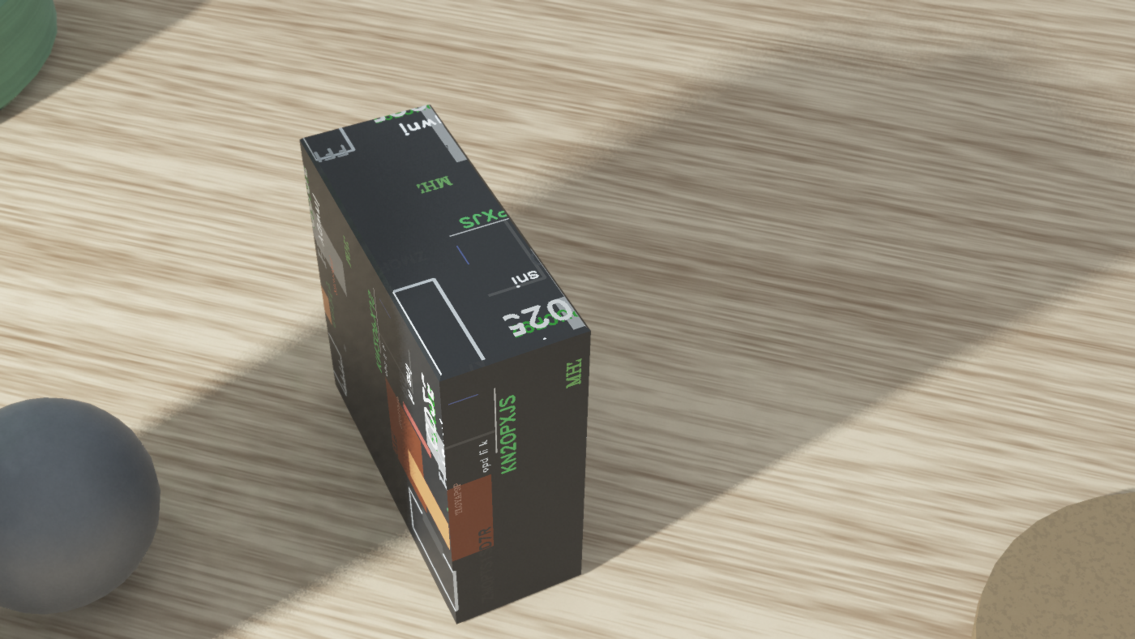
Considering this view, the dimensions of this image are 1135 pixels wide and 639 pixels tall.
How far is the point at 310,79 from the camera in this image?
421 mm

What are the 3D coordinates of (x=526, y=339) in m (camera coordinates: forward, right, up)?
(0.238, -0.007, -0.003)

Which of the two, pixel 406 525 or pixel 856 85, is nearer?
pixel 406 525

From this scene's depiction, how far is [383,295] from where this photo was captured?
0.821ft

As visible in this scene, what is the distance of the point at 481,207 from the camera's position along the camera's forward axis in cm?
26.3

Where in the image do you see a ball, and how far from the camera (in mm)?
(70, 504), 258 mm

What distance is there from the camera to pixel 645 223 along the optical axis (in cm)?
37.5

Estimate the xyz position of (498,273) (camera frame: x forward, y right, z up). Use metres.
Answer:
(0.249, -0.012, 0.008)

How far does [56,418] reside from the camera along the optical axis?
0.27 m

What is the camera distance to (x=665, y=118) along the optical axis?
0.41m

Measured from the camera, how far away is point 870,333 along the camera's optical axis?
13.60 inches

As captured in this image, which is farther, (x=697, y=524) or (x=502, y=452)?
(x=697, y=524)

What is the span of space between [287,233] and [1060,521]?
8.12 inches

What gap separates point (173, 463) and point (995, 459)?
0.19 metres

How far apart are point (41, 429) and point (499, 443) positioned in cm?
8.9

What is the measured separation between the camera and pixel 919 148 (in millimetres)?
401

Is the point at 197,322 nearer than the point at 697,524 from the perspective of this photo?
No

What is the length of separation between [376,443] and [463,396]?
72 millimetres
